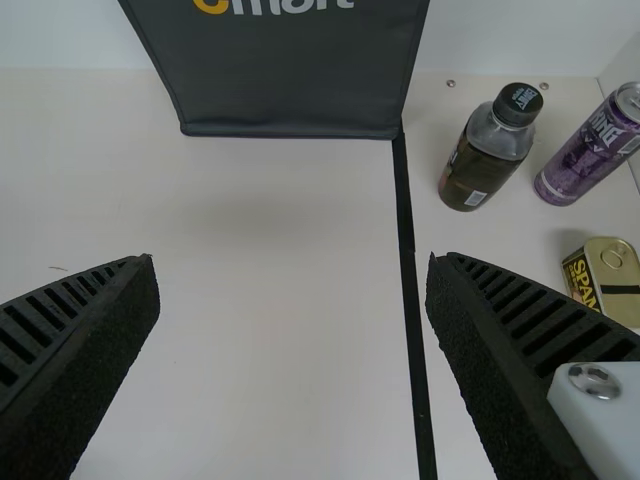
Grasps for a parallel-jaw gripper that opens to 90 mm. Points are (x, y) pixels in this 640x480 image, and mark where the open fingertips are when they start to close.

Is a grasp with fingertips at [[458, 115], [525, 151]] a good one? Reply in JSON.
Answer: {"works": false, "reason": "slips"}

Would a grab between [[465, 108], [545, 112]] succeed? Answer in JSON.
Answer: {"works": true}

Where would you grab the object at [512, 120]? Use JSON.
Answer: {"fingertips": [[472, 106], [540, 141]]}

